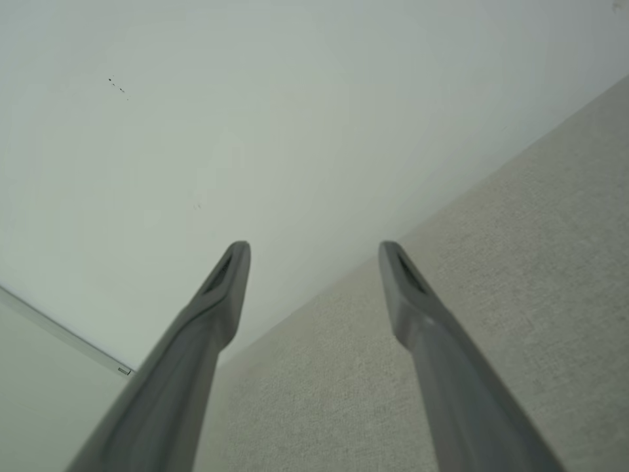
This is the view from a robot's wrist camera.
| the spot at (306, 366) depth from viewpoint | 39.6 cm |
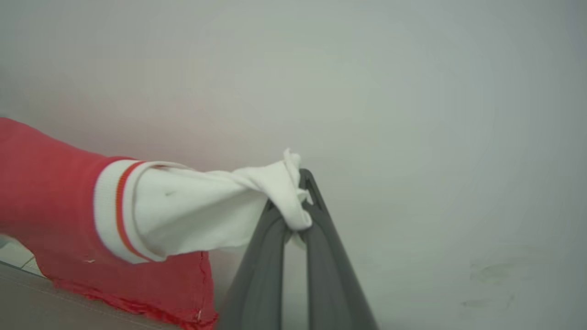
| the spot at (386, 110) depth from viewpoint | 23.5 cm |
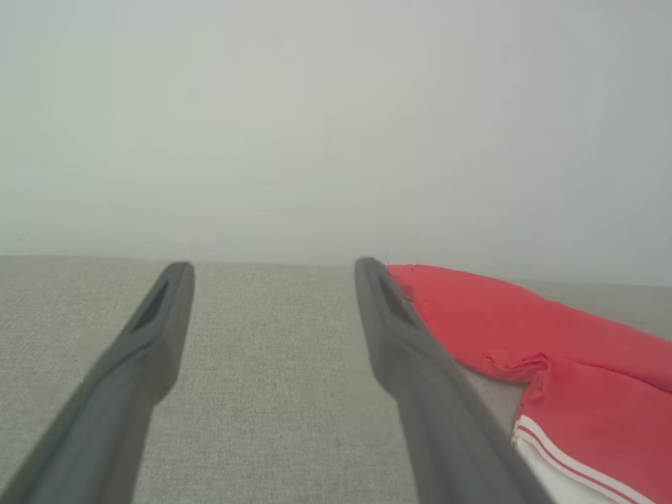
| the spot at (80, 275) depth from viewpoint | 39.6 cm |
